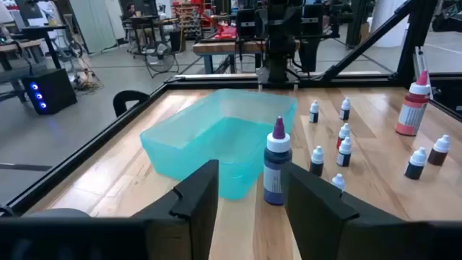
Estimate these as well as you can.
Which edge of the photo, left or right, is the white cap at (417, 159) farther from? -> left
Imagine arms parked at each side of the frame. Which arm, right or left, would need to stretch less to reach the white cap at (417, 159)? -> right
